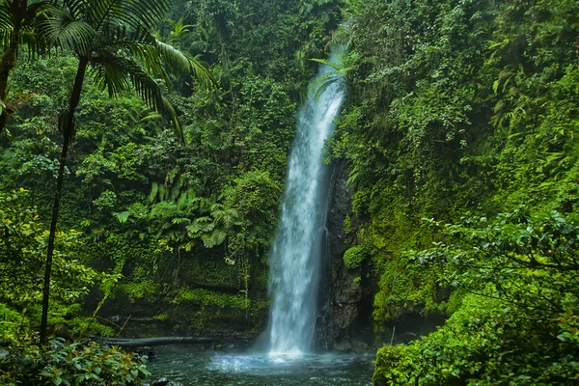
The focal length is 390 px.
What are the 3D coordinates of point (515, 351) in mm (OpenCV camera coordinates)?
(2183, 1532, 3773)

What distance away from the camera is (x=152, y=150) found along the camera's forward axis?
1506cm

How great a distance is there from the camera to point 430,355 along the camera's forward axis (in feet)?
13.7

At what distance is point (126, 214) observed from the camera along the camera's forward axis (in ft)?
46.5

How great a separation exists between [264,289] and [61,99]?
10.2 meters

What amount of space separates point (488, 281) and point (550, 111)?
6.10 meters

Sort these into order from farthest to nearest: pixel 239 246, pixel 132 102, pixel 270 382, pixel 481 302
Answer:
pixel 132 102
pixel 239 246
pixel 270 382
pixel 481 302

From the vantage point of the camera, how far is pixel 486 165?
952 cm

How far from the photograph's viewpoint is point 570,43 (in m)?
8.20

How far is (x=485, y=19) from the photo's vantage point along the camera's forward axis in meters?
9.96

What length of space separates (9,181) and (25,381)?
40.1ft

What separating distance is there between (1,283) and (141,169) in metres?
10.4

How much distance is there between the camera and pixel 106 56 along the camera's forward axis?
554cm

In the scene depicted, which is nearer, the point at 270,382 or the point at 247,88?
the point at 270,382

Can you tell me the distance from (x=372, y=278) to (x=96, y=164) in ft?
34.3

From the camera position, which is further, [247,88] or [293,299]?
[247,88]

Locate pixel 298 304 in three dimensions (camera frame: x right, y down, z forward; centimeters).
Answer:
(32, 385, 1349)

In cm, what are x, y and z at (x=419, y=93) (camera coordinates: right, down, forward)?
(356, -274, 1073)

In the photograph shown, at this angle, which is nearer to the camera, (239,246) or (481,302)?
(481,302)

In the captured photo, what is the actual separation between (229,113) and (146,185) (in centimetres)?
454

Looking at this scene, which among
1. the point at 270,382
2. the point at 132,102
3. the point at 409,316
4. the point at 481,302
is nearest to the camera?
the point at 481,302

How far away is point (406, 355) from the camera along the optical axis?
5.98m

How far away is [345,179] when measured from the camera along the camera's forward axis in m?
13.9
